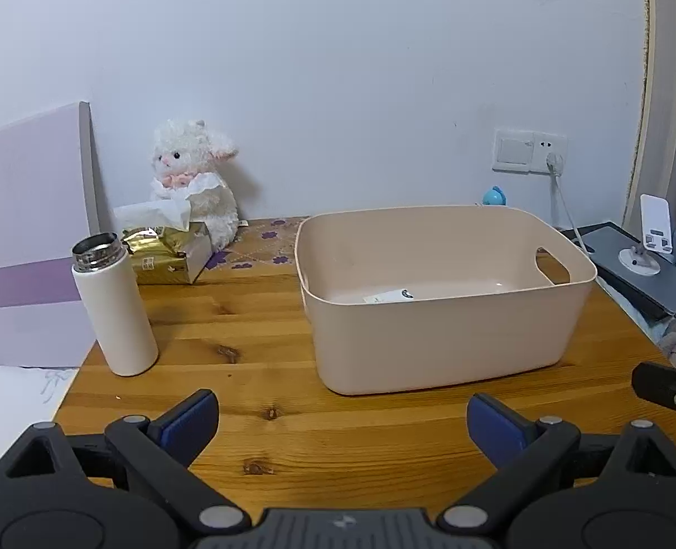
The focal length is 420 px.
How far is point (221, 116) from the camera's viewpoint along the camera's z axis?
70.4cm

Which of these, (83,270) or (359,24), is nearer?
(83,270)

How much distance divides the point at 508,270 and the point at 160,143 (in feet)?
1.873

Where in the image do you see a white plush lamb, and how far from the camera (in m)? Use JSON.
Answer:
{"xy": [196, 184], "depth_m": 0.635}

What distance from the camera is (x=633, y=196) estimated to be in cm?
81.8

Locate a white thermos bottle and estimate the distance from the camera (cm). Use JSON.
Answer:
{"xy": [115, 311], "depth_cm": 38.2}

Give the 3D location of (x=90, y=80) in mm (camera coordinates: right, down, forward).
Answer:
(-473, -377, 631)

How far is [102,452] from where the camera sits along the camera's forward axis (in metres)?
0.081

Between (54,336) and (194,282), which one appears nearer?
(194,282)

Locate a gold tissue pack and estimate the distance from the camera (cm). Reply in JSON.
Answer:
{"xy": [164, 258], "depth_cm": 58.0}

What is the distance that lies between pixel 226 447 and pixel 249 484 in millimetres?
48

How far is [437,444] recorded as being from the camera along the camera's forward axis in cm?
34.0

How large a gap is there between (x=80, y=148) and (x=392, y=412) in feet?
2.279

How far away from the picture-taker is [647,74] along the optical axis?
26.58 inches

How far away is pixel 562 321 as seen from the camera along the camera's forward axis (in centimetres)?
36.5

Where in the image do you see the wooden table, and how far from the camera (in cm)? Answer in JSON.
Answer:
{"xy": [255, 345], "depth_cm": 46.9}

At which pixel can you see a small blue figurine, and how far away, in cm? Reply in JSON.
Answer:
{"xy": [495, 195], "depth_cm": 74.1}

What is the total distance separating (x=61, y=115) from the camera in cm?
61.5

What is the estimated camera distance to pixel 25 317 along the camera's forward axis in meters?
0.721

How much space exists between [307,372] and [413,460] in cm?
15.3

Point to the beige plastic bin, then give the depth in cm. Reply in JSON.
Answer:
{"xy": [446, 322], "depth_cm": 34.1}

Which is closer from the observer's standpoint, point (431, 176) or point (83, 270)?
point (83, 270)

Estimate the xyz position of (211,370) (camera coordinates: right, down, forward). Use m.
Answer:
(-0.140, 0.105, 0.434)
